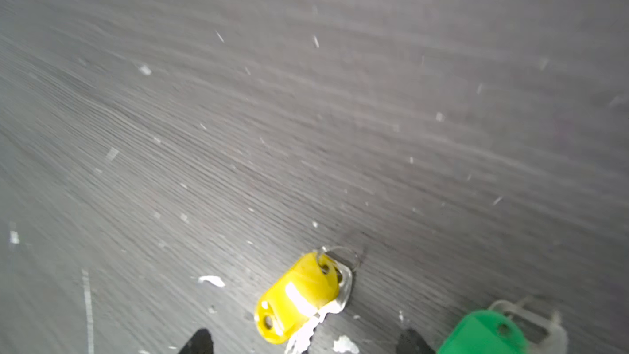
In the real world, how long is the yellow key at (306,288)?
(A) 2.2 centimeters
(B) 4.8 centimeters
B
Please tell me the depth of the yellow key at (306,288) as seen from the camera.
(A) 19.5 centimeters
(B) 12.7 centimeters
B
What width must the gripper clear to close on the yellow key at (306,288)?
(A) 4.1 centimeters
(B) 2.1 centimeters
B
